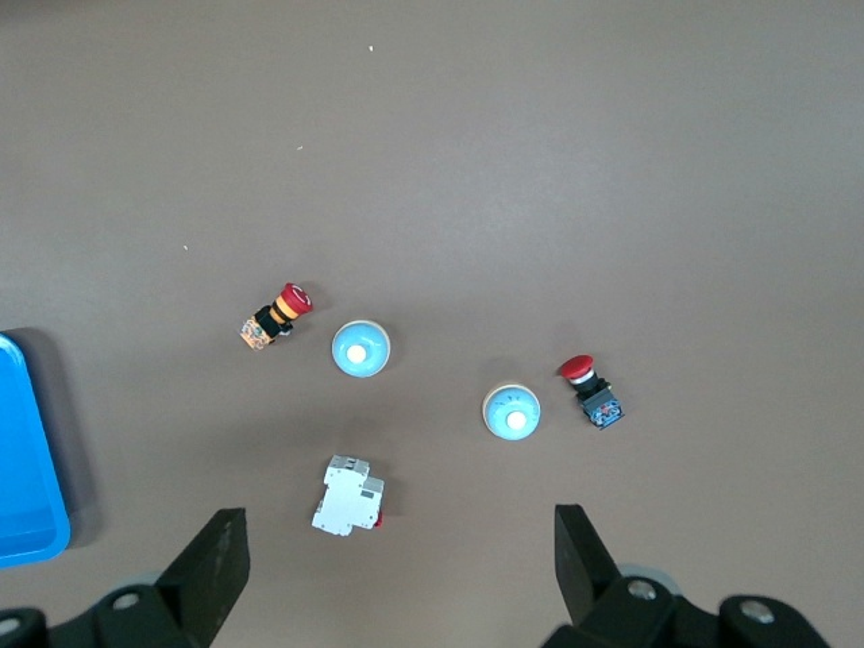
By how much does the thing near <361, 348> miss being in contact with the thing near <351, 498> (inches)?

about 3.8 in

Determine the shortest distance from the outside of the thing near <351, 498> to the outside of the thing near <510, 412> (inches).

about 5.3 in

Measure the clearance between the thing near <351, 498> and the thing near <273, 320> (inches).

about 5.7 in

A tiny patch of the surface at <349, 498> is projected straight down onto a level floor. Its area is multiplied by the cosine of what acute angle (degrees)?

about 4 degrees

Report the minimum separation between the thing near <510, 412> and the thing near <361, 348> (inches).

about 4.6 in

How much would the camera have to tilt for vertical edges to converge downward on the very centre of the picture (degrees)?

about 8 degrees

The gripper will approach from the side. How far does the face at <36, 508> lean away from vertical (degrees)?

about 89 degrees

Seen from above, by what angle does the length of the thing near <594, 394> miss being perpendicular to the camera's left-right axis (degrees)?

about 30 degrees

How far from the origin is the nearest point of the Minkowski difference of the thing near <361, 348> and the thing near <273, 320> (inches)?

about 1.4 in

